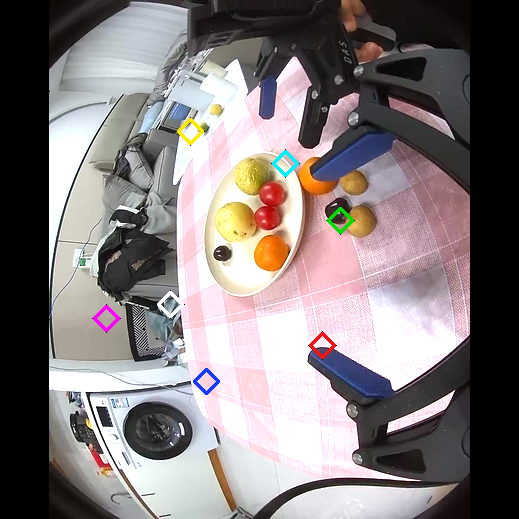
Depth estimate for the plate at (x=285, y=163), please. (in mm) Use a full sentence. From where the picture was taken, the plate at (x=285, y=163) is about 214 mm away.
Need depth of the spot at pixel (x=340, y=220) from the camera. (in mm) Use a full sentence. The distance from the camera to the spot at pixel (x=340, y=220) comes out to 168 mm.
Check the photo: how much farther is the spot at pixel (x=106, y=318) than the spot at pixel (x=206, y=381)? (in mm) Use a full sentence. Depth-wise, the spot at pixel (x=106, y=318) exceeds the spot at pixel (x=206, y=381) by 962 mm.
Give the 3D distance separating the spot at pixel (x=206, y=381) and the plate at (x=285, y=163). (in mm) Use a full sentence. Taking depth into account, the spot at pixel (x=206, y=381) and the plate at (x=285, y=163) are 407 mm apart.
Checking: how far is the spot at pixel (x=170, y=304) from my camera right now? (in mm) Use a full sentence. The camera depth at the spot at pixel (x=170, y=304) is 1492 mm.
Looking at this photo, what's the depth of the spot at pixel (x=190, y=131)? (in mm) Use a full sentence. The estimated depth of the spot at pixel (x=190, y=131) from the camera is 845 mm.
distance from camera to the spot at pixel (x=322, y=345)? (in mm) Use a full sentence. The distance from the camera to the spot at pixel (x=322, y=345) is 185 mm.
